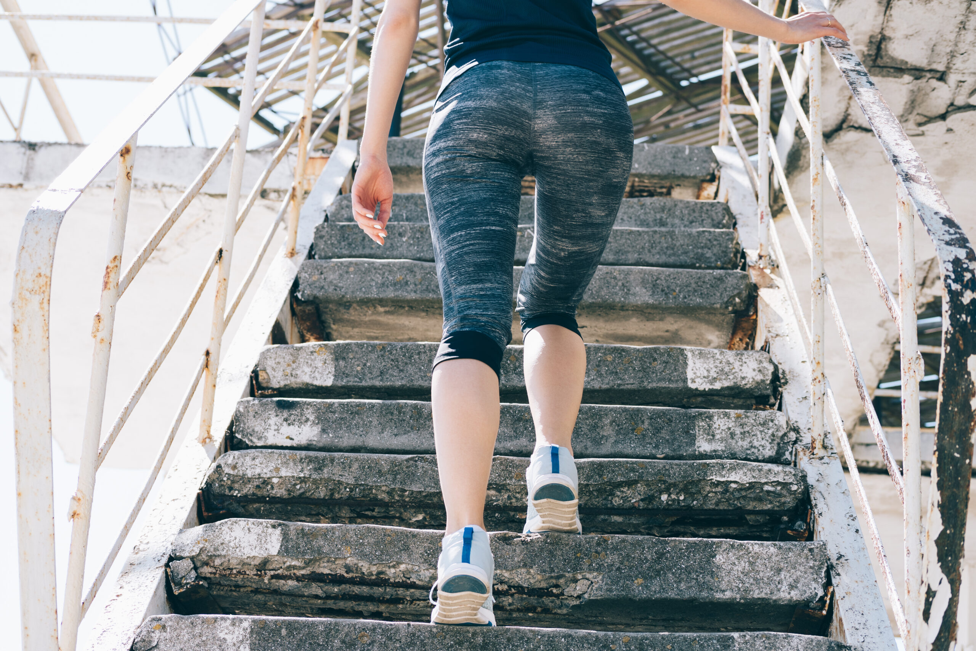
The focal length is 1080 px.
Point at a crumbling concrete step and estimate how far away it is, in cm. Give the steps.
Location: (519, 577)
Endpoints: (168, 567), (827, 582)
Apparent size = sqrt((827 - 168)**2 + (582 - 567)**2) = 659 px
True size ~ 122.8 cm
Distance from the camera = focal length * true size / apparent size = 1080 * 122.8 / 659 = 201.3 cm
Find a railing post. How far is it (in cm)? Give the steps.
Location: (816, 250)
Endpoints: (813, 42), (819, 452)
Apparent size = sqrt((819 - 813)**2 + (452 - 42)**2) = 410 px
True size ~ 85.1 cm
Distance from the camera = focal length * true size / apparent size = 1080 * 85.1 / 410 = 224.2 cm
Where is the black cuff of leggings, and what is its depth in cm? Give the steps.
Location: (471, 349)
Endpoints: (440, 344), (503, 354)
Apparent size = sqrt((503 - 440)**2 + (354 - 344)**2) = 64 px
True size ~ 10.2 cm
Distance from the camera = focal length * true size / apparent size = 1080 * 10.2 / 64 = 172.1 cm
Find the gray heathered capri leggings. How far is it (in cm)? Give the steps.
Location: (488, 195)
Endpoints: (482, 359), (553, 63)
Apparent size = sqrt((553 - 482)**2 + (359 - 63)**2) = 304 px
True size ~ 50.5 cm
Distance from the camera = focal length * true size / apparent size = 1080 * 50.5 / 304 = 179.4 cm
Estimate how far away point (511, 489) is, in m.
2.190
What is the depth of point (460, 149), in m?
1.778
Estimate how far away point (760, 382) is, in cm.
251.0
